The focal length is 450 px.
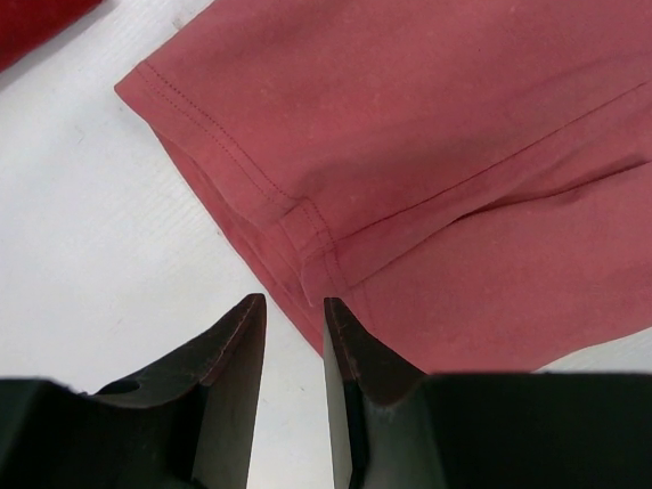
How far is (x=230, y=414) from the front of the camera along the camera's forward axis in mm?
90

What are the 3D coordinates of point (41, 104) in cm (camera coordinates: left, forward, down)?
(14.9, 22.7, -7.3)

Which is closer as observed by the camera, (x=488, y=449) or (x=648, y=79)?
(x=488, y=449)

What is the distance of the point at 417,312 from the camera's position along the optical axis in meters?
0.218

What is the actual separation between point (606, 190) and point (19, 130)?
0.290 meters

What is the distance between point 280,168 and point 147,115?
0.068 meters

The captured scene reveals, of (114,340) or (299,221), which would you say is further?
(114,340)

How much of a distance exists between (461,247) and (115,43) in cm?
19.3

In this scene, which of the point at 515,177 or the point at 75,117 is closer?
the point at 515,177

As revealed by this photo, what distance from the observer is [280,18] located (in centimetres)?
18.4

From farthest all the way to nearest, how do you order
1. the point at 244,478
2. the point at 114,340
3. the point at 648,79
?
the point at 114,340 → the point at 648,79 → the point at 244,478

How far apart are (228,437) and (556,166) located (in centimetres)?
17.8

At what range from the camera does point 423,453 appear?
0.035m

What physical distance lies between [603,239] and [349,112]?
4.95 inches

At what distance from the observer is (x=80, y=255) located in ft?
0.813

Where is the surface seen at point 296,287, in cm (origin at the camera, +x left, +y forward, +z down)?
(1.5, 22.7, 2.2)

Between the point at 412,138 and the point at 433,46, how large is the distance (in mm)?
38

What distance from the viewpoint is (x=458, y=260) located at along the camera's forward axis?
208mm

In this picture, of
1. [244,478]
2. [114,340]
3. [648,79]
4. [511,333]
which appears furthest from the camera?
[114,340]

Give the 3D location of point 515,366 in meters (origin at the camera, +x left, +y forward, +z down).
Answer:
(-0.095, 0.225, 0.061)

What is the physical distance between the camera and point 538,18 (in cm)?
18.3

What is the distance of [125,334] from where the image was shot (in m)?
0.258

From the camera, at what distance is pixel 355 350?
9.5cm
